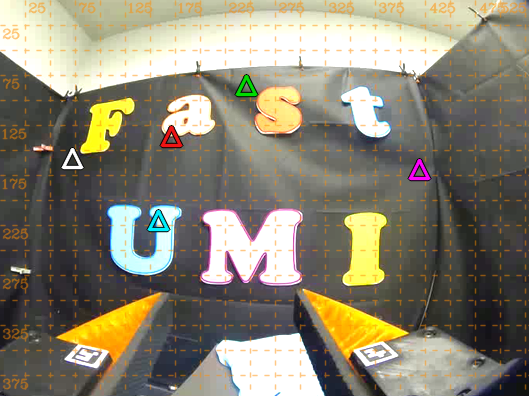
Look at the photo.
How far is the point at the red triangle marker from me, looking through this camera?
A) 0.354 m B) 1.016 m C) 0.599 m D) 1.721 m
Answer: B
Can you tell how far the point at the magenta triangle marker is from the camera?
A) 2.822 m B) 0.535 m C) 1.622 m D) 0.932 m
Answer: D
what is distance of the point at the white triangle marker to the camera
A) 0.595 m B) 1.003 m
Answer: B
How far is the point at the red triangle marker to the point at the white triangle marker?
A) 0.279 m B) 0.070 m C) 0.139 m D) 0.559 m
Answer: D
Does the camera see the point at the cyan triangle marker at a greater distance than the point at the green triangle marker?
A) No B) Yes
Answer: A
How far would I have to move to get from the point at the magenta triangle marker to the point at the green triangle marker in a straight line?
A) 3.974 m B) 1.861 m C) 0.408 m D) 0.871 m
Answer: D
